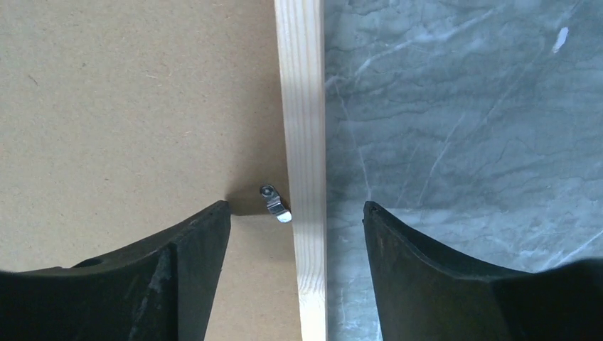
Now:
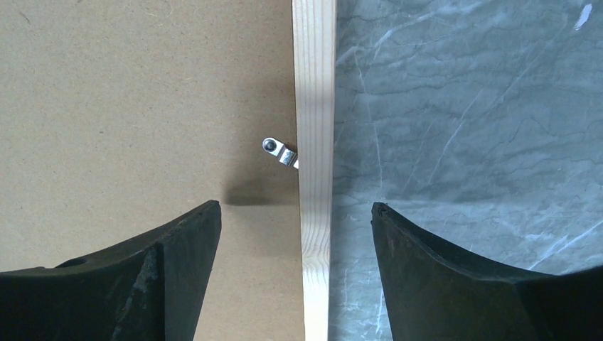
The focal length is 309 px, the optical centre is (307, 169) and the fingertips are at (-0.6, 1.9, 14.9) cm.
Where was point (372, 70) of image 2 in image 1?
[354, 98]
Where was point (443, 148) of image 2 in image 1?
[430, 170]
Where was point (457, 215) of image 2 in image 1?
[449, 234]
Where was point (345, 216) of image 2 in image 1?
[337, 238]
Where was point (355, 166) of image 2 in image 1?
[344, 190]
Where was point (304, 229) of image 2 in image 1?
[298, 240]
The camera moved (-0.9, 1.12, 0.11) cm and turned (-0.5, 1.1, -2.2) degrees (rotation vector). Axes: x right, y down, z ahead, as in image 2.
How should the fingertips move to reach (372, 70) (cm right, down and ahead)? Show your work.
Same point in image 1: (354, 98)
Lens distortion: small
Corrected for the turn = (354, 98) rotated by (0.5, -1.1, 2.2) degrees = (351, 97)
Parallax in y = 97 - 70 = 27 px
Pixels from centre = 97 - 169 = -72 px
Depth = (focal length * move down - pixels from centre * move ahead) / parallax = (309 * 1.12 - (-72) * 0.11) / 27 = (346.08 - (-7.92)) / 27 = 354 / 27 = 13.1 cm
Right of the camera = (x - centre x) * depth / focal length = (372 - 307) * 13.1 / 309 = 2.8 cm
Down from the camera = (y - centre y) * depth / focal length = (70 - 169) * 13.1 / 309 = -4.2 cm
From the fingertips = (right, down, depth) - fingertips = (2.8, -4.2, 13.1) - (-0.6, 1.9, 14.9) = (3.4, -6.1, -1.8) cm
Would closing now pinch that exact spot? no
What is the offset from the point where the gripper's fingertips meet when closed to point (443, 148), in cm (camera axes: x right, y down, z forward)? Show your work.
Same point in image 1: (430, 170)
Lens distortion: small
Corrected for the turn = (430, 170) rotated by (0.5, -1.1, 2.2) degrees = (423, 172)
Parallax in y = 172 - 148 = 24 px
Pixels from centre = 172 - 169 = 3 px
Depth = (focal length * move down - pixels from centre * move ahead) / parallax = (309 * 1.12 - 3 * 0.11) / 24 = (346.08 - 0.33) / 24 = 345.75 / 24 = 14.4 cm
Right of the camera = (x - centre x) * depth / focal length = (443 - 307) * 14.4 / 309 = 6.3 cm
Down from the camera = (y - centre y) * depth / focal length = (148 - 169) * 14.4 / 309 = -1.0 cm
From the fingertips = (right, down, depth) - fingertips = (6.3, -1.0, 14.4) - (-0.6, 1.9, 14.9) = (6.9, -2.9, -0.5) cm
Would closing now pinch that exact spot? no
